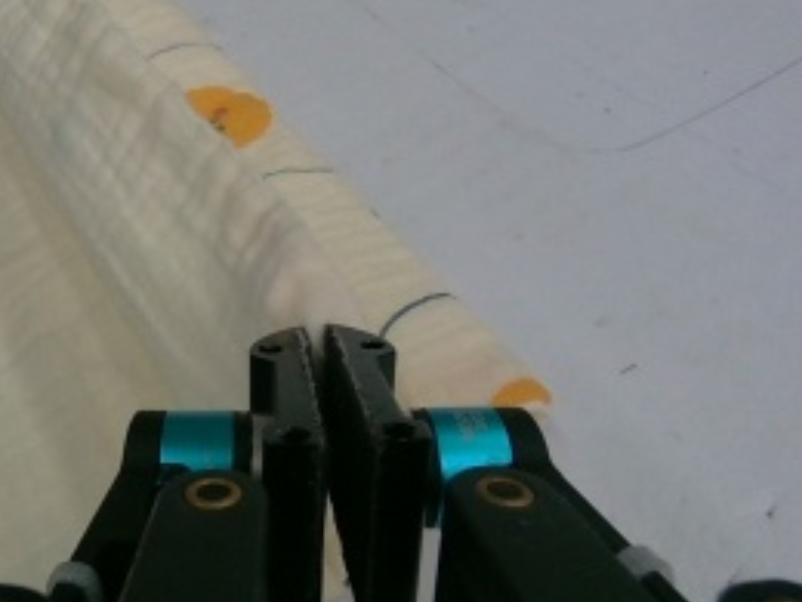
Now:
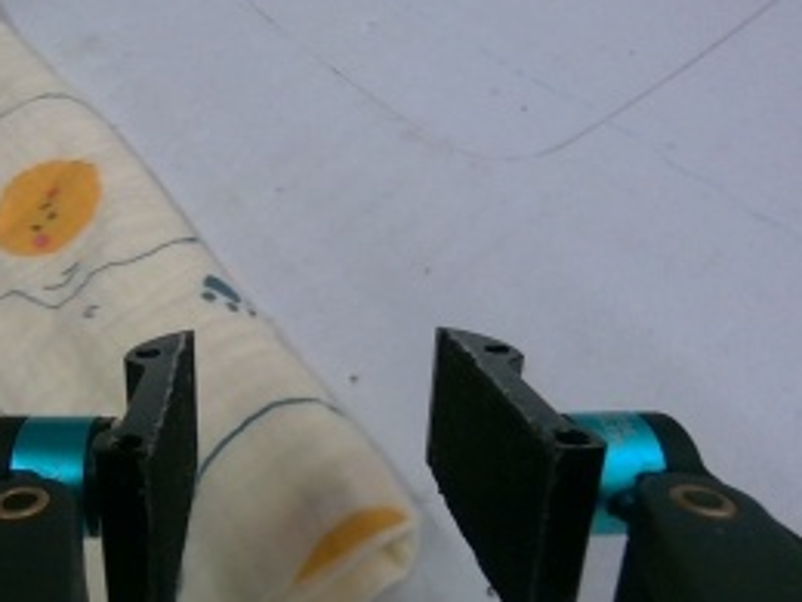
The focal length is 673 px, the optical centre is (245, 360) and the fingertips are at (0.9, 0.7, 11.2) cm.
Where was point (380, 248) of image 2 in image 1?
[478, 215]
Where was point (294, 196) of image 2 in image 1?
[399, 166]
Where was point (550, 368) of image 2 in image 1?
[626, 324]
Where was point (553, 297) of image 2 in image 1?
[630, 267]
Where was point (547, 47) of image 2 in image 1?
[629, 61]
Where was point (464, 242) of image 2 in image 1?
[552, 216]
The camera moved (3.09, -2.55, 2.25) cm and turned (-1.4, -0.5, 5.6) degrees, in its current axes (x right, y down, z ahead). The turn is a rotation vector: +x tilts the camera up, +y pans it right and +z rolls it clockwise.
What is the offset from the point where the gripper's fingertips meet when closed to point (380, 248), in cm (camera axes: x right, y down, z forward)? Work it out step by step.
Match in image 1: (478, 215)
Lens distortion: small
Corrected for the turn = (478, 215) rotated by (1.4, 0.5, -5.6) degrees = (470, 175)
Shift in x = 470 - 380 = 90 px
Pixels from centre = 470 - 245 = 225 px
Depth = (focal length × move right - pixels from centre × move ahead) / shift = (673 × 3.09 - 225 × 2.25) / 90 = (2079.57 - 506.25) / 90 = 1573.32 / 90 = 17.5 cm
Right of the camera = (x - centre x) × depth / focal length = (380 - 245) × 17.5 / 673 = 3.5 cm
Down from the camera = (y - centre y) × depth / focal length = (248 - 360) × 17.5 / 673 = -2.9 cm
From the fingertips = (right, down, depth) - fingertips = (3.5, -2.9, 17.5) - (0.9, 0.7, 11.2) = (2.6, -3.6, 6.3) cm
Between the fingers? no
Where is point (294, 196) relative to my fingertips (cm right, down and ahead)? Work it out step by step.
Match in image 1: (399, 166)
Lens distortion: small
Corrected for the turn = (399, 166) rotated by (1.4, 0.5, -5.6) degrees = (386, 133)
Shift in x = 386 - 294 = 92 px
Pixels from centre = 386 - 245 = 141 px
Depth = (focal length × move right - pixels from centre × move ahead) / shift = (673 × 3.09 - 141 × 2.25) / 92 = (2079.57 - 317.25) / 92 = 1762.32 / 92 = 19.2 cm
Right of the camera = (x - centre x) × depth / focal length = (294 - 245) × 19.2 / 673 = 1.4 cm
Down from the camera = (y - centre y) × depth / focal length = (196 - 360) × 19.2 / 673 = -4.7 cm
From the fingertips = (right, down, depth) - fingertips = (1.4, -4.7, 19.2) - (0.9, 0.7, 11.2) = (0.5, -5.4, 8.0) cm
Between the fingers? no
